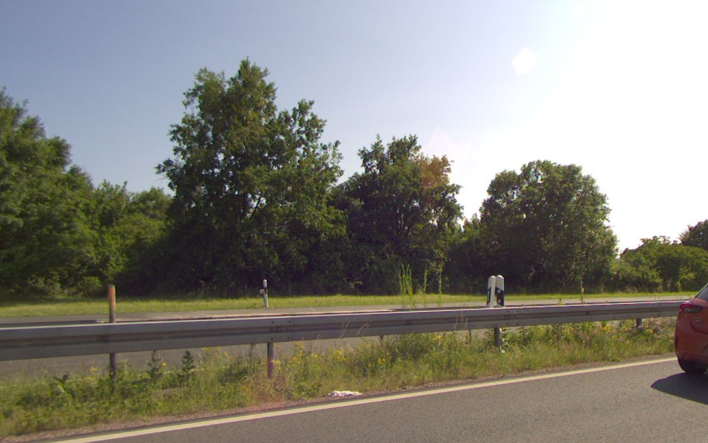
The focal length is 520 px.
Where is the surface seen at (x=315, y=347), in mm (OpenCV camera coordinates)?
(-616, 1947, 8249)

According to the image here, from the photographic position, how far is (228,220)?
101 feet

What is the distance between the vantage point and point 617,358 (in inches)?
225

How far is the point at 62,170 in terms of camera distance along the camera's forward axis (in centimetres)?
3151

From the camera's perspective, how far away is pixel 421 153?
3909 centimetres

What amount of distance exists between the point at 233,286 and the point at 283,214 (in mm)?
5169

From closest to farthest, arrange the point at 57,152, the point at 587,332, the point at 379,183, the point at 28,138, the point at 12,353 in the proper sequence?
the point at 12,353 < the point at 587,332 < the point at 28,138 < the point at 57,152 < the point at 379,183

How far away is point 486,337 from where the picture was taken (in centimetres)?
862

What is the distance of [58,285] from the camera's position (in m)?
30.7

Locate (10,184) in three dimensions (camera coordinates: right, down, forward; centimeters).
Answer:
(-1584, -159, 2502)

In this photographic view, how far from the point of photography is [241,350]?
22.9 feet

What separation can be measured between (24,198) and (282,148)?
12.9m

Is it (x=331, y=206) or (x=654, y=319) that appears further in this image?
(x=331, y=206)

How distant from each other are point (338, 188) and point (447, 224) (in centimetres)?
736

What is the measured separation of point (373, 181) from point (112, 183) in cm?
2533

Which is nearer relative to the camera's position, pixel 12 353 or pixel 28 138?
pixel 12 353

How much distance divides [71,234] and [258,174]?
10.9m

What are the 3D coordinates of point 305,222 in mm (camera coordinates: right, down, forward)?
(-2618, 35, 28590)

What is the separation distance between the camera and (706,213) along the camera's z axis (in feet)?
196

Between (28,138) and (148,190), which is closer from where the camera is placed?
(28,138)

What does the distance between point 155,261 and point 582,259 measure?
29566 millimetres

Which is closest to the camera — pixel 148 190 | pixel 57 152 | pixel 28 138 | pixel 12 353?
pixel 12 353

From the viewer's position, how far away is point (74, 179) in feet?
102
